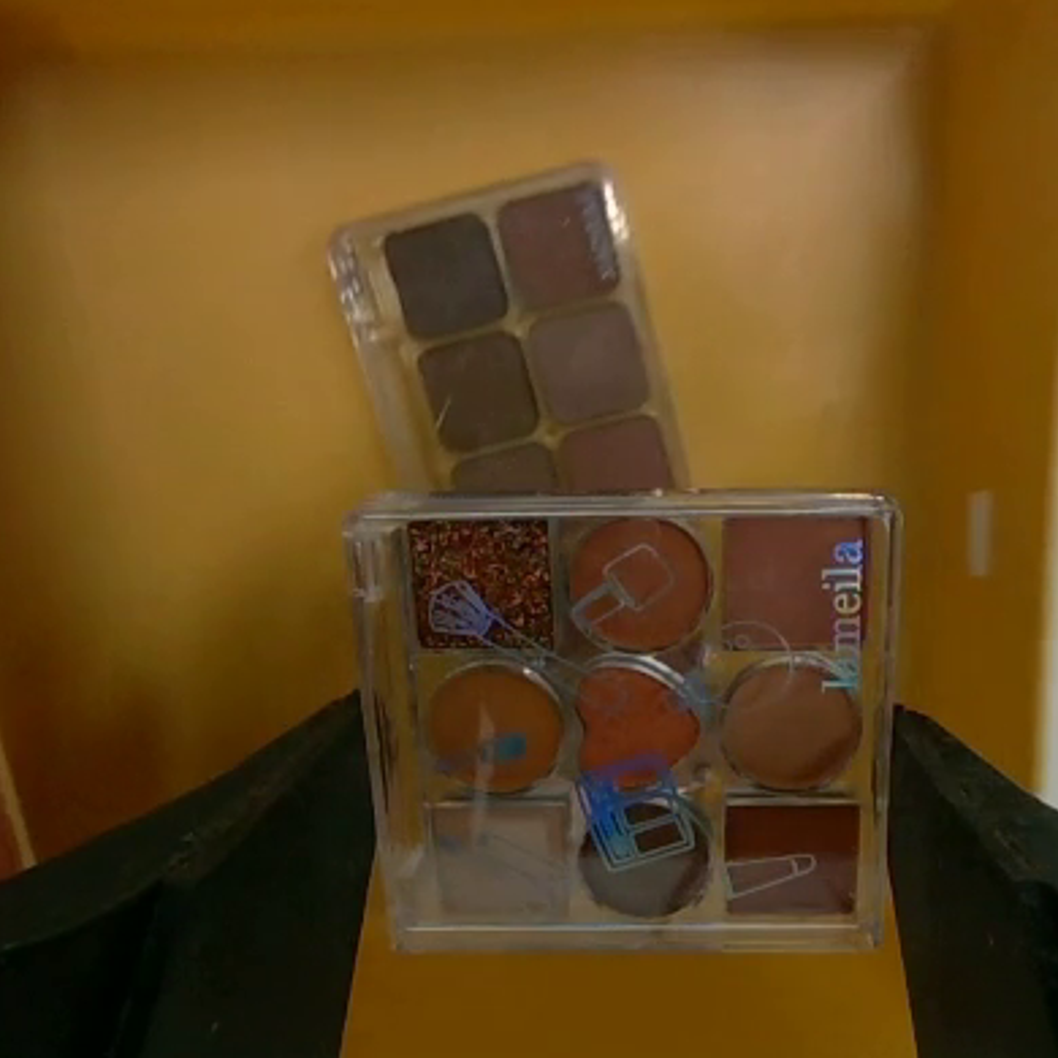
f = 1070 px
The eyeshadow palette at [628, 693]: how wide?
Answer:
Approximately 0.066 m
